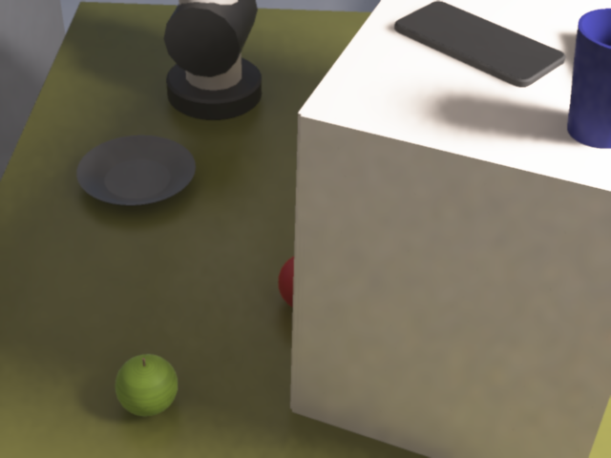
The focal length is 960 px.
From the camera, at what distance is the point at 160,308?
1.086 meters

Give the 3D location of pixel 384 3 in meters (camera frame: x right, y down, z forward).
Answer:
(0.074, -0.212, 0.898)

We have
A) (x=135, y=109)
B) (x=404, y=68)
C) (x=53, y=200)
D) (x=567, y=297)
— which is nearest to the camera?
(x=567, y=297)

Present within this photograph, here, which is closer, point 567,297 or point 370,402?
point 567,297

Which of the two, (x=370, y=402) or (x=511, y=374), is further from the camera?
(x=370, y=402)

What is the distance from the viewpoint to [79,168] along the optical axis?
125.1 cm

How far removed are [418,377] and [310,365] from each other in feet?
0.358

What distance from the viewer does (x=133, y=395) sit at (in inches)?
36.74

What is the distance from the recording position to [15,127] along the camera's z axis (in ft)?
6.818

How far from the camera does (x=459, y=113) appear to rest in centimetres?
75.7

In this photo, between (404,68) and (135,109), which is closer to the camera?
(404,68)

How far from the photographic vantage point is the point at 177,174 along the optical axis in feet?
4.155

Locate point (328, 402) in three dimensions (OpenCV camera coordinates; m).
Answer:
(0.023, 0.171, 0.946)

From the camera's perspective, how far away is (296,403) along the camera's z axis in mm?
966

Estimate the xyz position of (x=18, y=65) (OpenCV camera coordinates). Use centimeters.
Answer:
(-62.3, -35.5, 208.2)

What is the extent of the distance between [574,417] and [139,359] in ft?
1.368

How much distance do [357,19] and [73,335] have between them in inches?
32.35

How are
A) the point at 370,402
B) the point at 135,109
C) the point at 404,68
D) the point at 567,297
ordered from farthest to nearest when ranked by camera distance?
the point at 135,109 → the point at 370,402 → the point at 404,68 → the point at 567,297

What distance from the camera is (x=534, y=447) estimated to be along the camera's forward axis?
2.872 feet

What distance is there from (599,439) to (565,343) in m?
0.227

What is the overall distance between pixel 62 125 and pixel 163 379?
553 millimetres

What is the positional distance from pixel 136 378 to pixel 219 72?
0.544m

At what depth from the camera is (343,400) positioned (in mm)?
936
